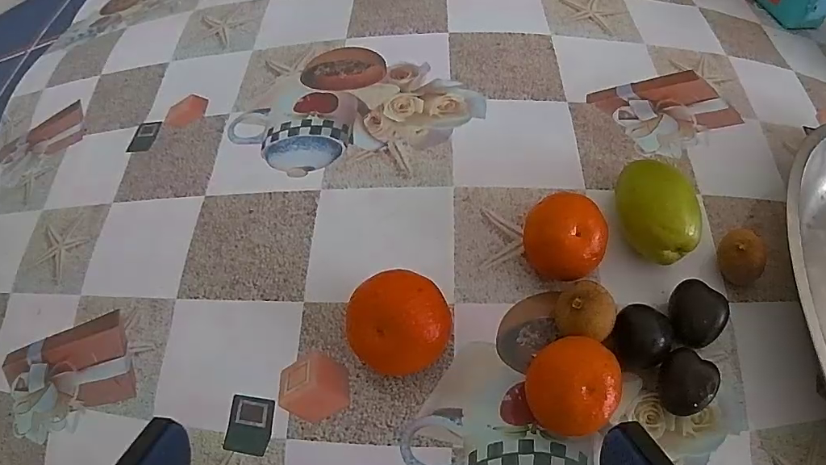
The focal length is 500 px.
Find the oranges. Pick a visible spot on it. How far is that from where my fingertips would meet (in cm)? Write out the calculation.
Where the fingertips would meet: at (390, 406), depth ≈ 13.1 cm
Oranges: at (399, 322), depth ≈ 17.7 cm
Ahead = object depth - fingertip depth = 17.7 - 13.1 = 4.6 cm
Right of the fingertips ≈ 0.3 cm
Down from the fingertips ≈ -1.8 cm
Straight-line distance = √(ahead² + right² + down²) = √(4.6² + 0.3² + (-1.8)²) = 4.9 cm
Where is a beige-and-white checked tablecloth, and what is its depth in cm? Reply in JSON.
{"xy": [383, 225], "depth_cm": 23.5}
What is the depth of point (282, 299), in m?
0.222
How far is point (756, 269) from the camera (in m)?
0.183
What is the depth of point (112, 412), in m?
0.205
